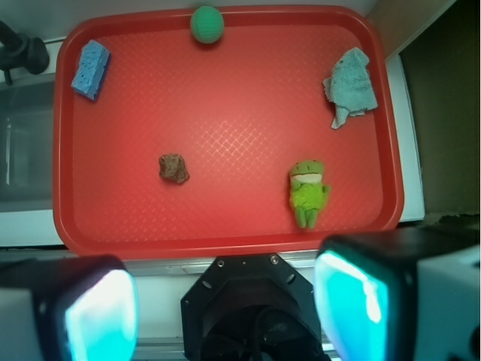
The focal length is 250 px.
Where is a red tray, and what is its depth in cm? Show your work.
Position in the image: (225, 240)
Edges: (53, 140), (393, 123)
Span in the image = sqrt((393 - 53)^2 + (140 - 123)^2) = 340 px
True span ≈ 41.4 cm
Depth = focal length * true span / span in the image = 250 * 41.4 / 340 = 30.4 cm
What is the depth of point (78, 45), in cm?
30.4
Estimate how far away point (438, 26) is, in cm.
25.0
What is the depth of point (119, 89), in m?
0.306
